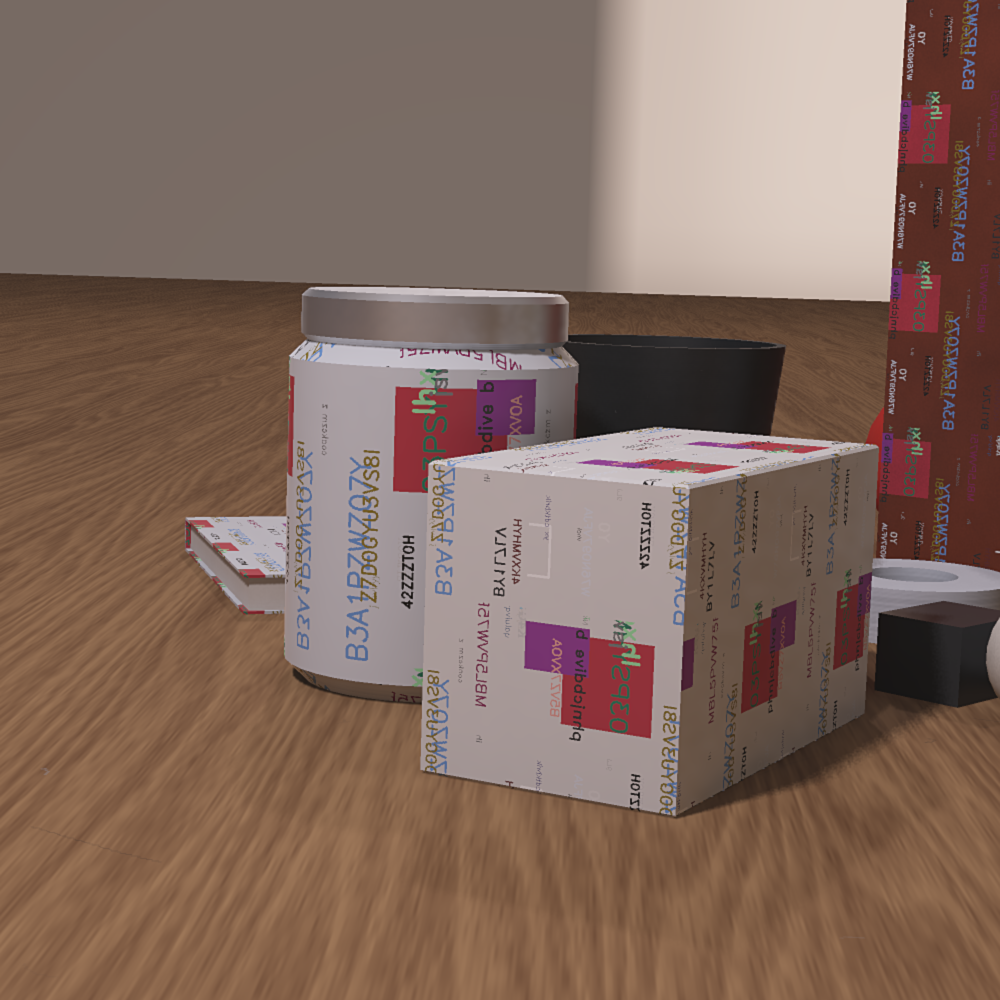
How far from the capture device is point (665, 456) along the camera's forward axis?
1.727 ft

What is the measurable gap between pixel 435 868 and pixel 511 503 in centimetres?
9.6

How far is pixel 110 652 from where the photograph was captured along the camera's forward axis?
641 mm

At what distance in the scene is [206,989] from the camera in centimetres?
36.0

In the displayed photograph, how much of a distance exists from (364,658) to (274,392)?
1120 mm

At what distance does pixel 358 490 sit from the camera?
1.890ft

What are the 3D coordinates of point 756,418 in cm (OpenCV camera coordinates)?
(8.3, -2.6, 66.6)

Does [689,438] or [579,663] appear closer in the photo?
[579,663]

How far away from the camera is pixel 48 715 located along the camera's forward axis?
1.826ft

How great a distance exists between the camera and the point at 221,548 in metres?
0.766

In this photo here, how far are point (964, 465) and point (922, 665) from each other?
0.230 metres

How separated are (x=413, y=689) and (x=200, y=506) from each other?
422 mm

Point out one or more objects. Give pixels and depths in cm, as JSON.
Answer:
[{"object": "jar", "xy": [378, 445], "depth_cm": 57.2}, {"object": "box", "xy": [644, 611], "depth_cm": 47.4}]

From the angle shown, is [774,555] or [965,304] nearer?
[774,555]

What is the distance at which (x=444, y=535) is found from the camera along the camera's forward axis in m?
0.499

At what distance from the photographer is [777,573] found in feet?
1.697

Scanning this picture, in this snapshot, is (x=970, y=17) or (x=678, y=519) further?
(x=970, y=17)

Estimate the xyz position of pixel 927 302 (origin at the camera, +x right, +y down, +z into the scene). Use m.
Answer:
(0.172, -0.079, 0.826)
